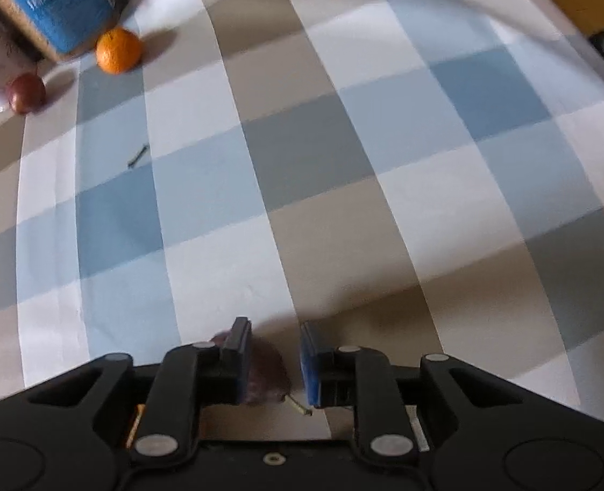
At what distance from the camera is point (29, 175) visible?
0.886ft

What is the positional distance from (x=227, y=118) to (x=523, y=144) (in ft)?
0.620

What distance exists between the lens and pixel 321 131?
0.773 ft

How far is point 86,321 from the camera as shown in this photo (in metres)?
0.222

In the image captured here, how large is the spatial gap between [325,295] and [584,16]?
1681mm

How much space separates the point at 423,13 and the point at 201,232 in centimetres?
21.9

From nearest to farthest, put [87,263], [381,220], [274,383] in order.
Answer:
[274,383] < [381,220] < [87,263]

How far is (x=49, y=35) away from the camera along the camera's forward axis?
0.265 meters

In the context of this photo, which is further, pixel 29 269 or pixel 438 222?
pixel 29 269

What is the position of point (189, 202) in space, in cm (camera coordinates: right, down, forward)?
(-6.8, -2.6, 23.5)

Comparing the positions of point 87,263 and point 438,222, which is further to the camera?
point 87,263

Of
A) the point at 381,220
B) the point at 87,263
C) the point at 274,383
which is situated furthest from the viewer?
the point at 87,263

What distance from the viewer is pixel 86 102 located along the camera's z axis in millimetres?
282

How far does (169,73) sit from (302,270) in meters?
0.186

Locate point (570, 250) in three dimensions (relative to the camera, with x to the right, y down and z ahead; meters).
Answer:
(0.152, 0.004, 0.189)

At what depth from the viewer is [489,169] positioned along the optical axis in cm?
21.2

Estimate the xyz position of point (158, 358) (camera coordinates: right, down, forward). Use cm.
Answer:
(-7.9, 6.4, 20.8)

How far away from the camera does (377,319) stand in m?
0.198

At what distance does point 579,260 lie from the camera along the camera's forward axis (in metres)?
0.187

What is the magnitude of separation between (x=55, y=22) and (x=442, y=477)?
38.3 centimetres

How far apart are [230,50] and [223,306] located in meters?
0.188

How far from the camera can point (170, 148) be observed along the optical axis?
25.0cm
